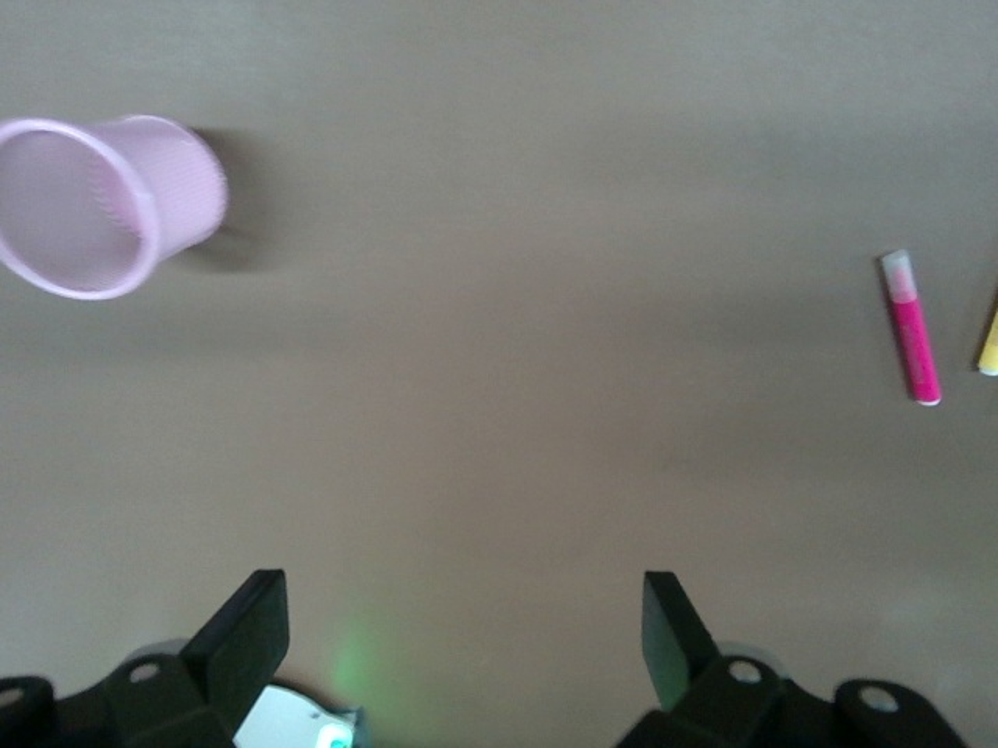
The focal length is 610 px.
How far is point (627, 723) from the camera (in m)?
0.64
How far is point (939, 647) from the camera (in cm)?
59.4
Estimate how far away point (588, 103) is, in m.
0.37
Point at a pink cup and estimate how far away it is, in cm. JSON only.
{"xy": [105, 198], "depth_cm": 37.9}
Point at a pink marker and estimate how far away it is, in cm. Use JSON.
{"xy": [913, 331], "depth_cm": 43.4}
